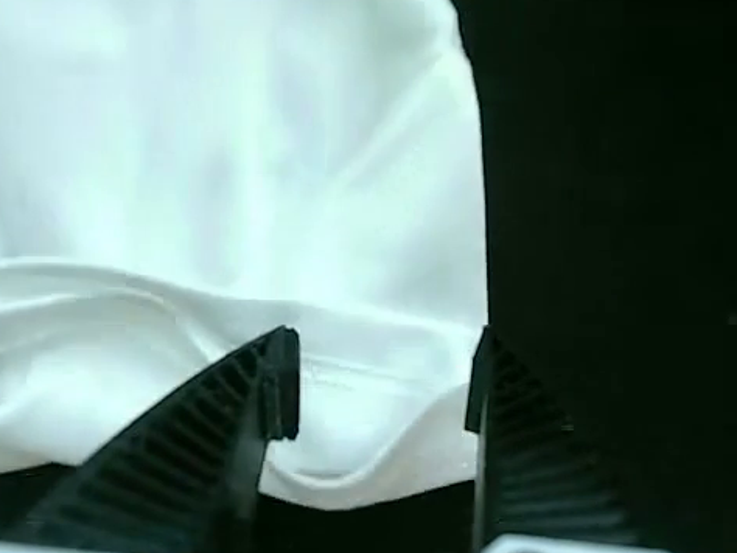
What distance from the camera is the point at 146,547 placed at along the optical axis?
0.084 m

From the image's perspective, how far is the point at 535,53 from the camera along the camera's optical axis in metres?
0.146

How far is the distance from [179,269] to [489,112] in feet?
0.234

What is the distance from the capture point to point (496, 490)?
93mm

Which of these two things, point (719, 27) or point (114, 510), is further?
point (719, 27)

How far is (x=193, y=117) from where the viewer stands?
140 mm

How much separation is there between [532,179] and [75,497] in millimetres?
107

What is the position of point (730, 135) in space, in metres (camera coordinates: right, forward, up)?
(0.075, 0.152, 0.029)

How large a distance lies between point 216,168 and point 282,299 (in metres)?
0.030

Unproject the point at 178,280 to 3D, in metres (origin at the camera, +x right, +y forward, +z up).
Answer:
(-0.038, 0.140, -0.001)

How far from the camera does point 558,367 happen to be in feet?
0.531

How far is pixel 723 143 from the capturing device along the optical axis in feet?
0.499

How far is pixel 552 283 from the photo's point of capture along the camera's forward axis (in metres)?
0.157

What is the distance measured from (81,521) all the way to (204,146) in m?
0.078

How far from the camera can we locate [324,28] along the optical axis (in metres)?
0.139

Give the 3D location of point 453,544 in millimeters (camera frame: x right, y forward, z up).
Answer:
(19, 168, -62)

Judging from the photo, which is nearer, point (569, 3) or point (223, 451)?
point (223, 451)

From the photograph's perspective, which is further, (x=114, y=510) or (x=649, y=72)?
(x=649, y=72)

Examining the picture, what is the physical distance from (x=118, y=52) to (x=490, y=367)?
93 mm

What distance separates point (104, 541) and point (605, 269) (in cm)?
11.5

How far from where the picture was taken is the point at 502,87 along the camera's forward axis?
0.147 metres
